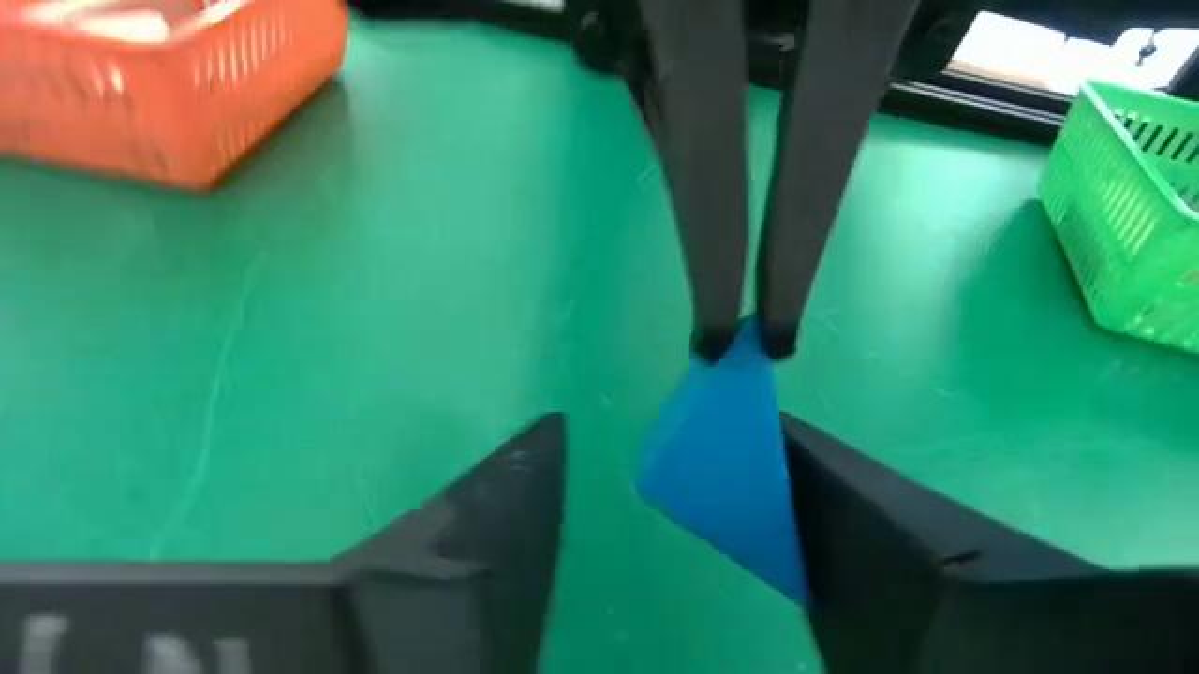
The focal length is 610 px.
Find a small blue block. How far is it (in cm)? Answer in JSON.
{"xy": [722, 459], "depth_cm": 8.4}
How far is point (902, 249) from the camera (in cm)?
26.6
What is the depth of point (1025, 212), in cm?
31.3
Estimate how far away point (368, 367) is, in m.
0.171
